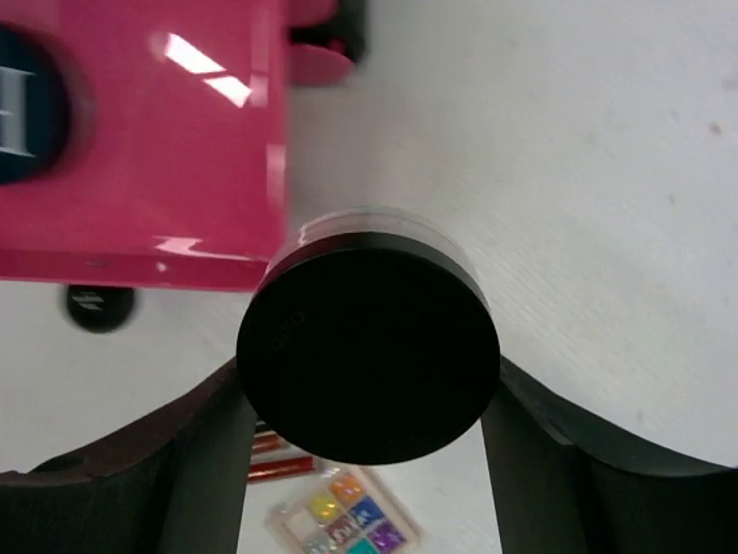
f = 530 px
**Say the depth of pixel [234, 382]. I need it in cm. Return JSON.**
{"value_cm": 12}

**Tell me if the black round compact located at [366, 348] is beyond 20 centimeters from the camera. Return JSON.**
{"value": false}

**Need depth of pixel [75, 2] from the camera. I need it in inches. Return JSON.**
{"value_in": 8}

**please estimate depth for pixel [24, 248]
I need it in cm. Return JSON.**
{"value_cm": 23}

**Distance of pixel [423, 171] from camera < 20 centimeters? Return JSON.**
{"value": false}

